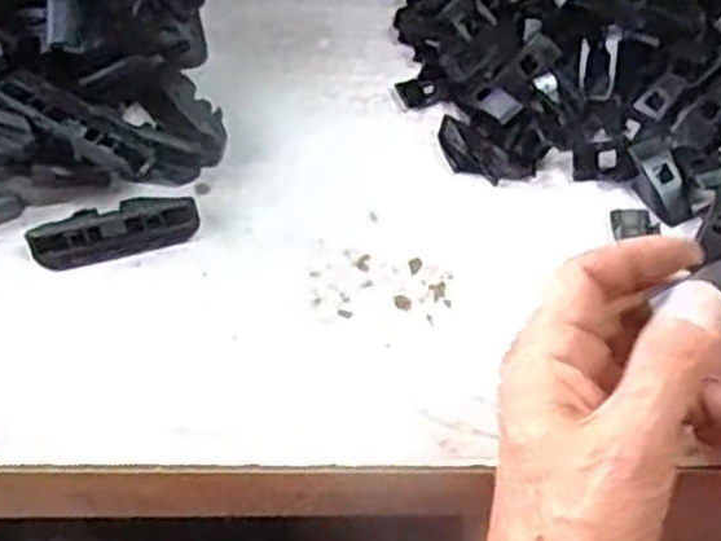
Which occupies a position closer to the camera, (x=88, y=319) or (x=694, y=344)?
(x=694, y=344)

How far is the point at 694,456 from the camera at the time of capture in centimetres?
36.8

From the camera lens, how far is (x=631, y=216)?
17.00 inches

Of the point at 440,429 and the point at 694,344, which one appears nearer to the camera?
the point at 694,344

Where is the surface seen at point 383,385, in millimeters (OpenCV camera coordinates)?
(10, 48, 393)

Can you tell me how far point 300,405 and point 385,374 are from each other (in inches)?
1.48

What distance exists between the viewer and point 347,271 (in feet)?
1.389

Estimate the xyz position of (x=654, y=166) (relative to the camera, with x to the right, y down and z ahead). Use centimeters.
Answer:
(13.9, -4.9, 43.8)

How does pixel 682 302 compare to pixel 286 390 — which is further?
pixel 286 390

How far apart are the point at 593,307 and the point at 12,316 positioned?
24.5cm

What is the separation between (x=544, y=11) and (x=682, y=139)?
9.8 cm

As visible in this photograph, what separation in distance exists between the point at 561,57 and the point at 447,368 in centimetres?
17.8

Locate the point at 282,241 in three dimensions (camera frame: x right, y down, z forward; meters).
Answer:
(-0.036, -0.013, 0.433)

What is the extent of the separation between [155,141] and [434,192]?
0.430 ft

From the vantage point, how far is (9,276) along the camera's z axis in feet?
1.380

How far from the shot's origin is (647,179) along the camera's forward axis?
43.5 cm

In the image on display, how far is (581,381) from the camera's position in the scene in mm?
316

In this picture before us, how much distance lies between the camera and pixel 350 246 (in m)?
0.431

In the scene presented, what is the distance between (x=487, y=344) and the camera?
1.311 ft

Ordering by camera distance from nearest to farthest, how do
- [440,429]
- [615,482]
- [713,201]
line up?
[615,482] < [440,429] < [713,201]

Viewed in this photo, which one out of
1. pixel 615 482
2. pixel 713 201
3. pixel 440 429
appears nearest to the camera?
pixel 615 482

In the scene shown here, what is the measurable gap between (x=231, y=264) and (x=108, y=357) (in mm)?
67

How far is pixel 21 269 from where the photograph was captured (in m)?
0.422
